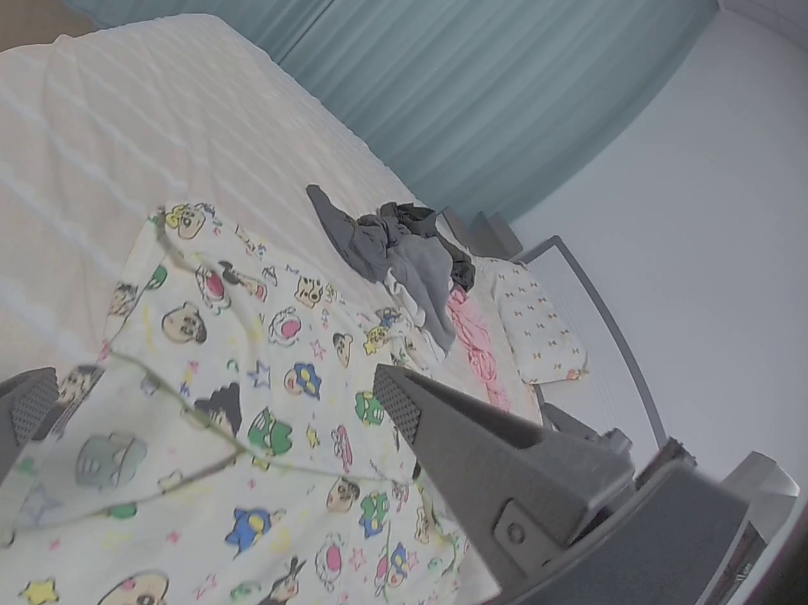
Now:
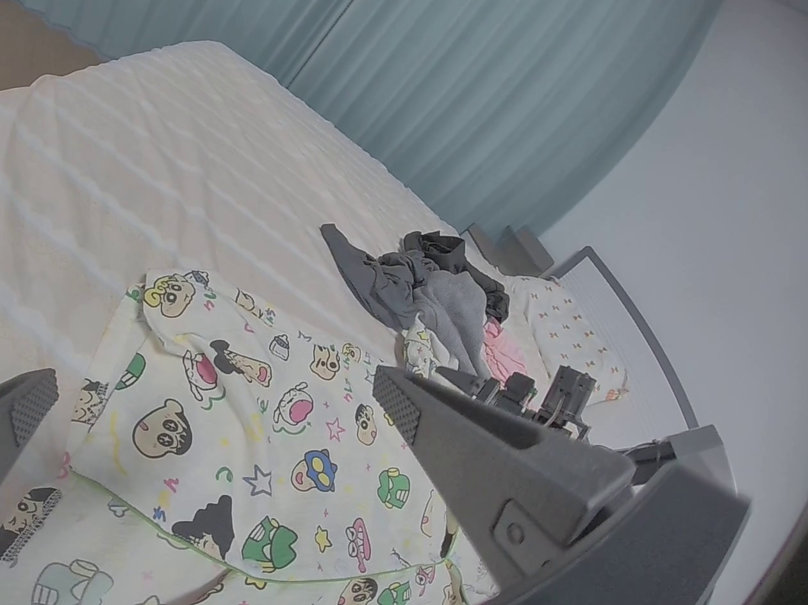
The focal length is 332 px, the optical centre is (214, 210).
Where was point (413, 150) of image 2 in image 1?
[396, 129]
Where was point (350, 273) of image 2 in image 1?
[331, 227]
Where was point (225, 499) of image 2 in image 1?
[234, 386]
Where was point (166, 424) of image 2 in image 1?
[186, 320]
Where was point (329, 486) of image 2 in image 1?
[315, 394]
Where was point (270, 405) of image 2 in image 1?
[266, 319]
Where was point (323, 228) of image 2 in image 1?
[309, 188]
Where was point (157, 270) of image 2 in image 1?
[173, 201]
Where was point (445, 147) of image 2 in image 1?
[425, 131]
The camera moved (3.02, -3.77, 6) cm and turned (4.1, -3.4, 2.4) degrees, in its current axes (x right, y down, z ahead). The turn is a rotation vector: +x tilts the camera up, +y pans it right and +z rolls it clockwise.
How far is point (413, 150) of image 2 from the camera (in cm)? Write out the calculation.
Match in image 1: (396, 129)
Lens distortion: too large to triangulate
Depth by eye ~ 142.5 cm
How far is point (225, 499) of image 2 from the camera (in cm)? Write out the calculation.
Match in image 1: (234, 386)
Lens distortion: too large to triangulate
Depth by eye ~ 18.7 cm
